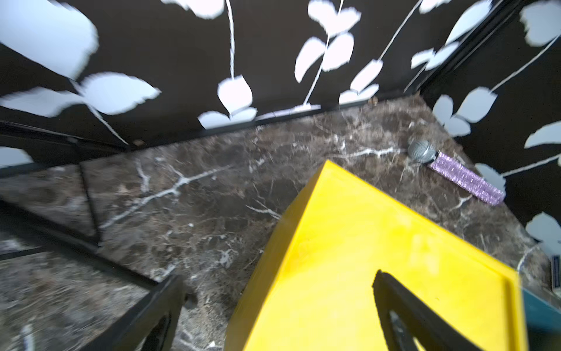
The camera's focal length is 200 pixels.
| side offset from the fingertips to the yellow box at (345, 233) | right by 2.4 in |
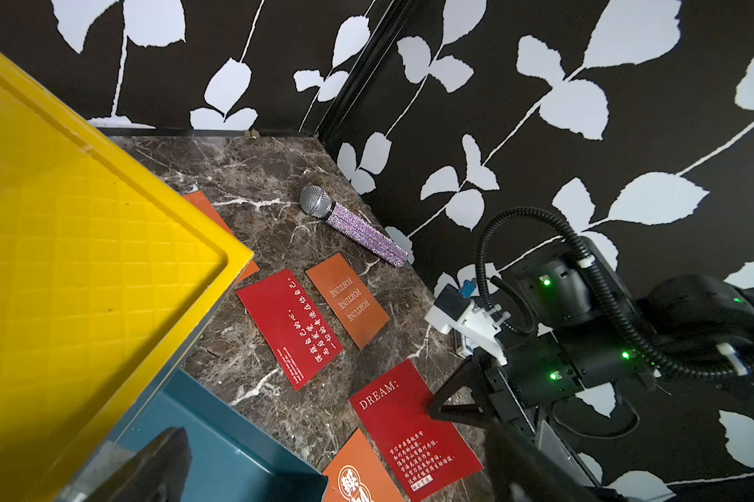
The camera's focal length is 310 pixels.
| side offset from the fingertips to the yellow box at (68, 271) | left by 3.6 in |
